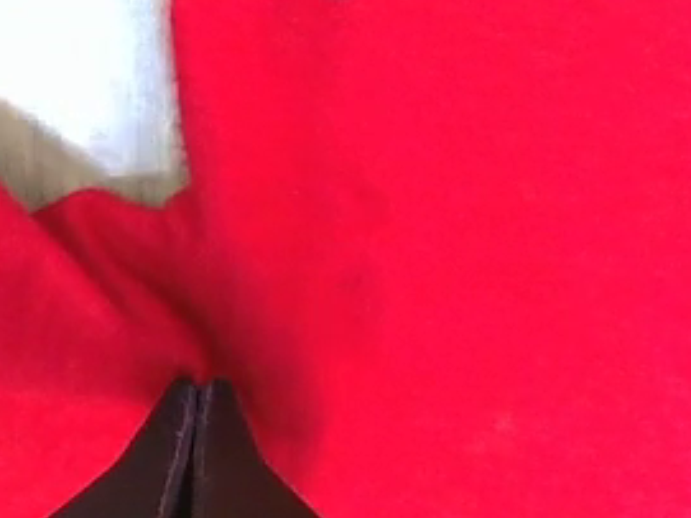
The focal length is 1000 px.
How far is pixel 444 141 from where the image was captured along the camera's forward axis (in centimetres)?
14.0

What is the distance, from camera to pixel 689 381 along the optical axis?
157 millimetres

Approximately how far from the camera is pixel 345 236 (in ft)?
0.472

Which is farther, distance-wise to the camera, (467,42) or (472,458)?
(472,458)

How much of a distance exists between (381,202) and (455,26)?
2.6 cm

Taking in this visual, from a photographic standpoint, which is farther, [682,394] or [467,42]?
[682,394]

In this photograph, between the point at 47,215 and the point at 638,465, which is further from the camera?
the point at 638,465

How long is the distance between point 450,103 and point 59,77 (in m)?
0.053

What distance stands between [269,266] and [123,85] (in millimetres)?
33

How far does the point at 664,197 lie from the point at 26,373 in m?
0.095

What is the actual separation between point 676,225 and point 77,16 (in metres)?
0.088

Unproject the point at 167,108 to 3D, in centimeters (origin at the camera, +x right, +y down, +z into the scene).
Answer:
(-2.5, -2.1, 13.8)

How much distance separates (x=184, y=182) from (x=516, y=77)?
4.8 centimetres

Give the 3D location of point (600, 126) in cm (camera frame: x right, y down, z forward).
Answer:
(3.4, -1.8, 14.0)

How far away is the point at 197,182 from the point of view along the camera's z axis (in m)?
0.139

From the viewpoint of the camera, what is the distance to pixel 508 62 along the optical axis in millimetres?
136

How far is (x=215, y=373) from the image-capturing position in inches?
5.90

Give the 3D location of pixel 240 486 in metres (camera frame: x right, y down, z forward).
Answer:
(-0.011, 0.023, 0.100)

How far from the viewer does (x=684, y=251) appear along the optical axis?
149 mm

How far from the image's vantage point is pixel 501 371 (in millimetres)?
155

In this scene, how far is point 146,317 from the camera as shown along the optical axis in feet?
0.475
